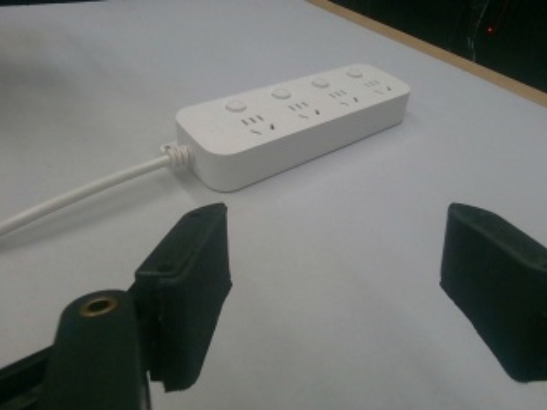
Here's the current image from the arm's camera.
Query: Depth of pixel (105, 33) from the viewer?
Result: 44.7 cm.
Query: Please tell me the depth of pixel (55, 130) as seen from the camera.
Result: 29.6 cm.
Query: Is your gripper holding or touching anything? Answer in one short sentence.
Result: No, my gripper is open and isn't holding anything.
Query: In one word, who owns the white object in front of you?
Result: Unknown
Query: Depth to the strip at (293, 122), please.
Result: 26.8 cm.
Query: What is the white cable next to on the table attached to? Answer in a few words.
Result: The white power strip
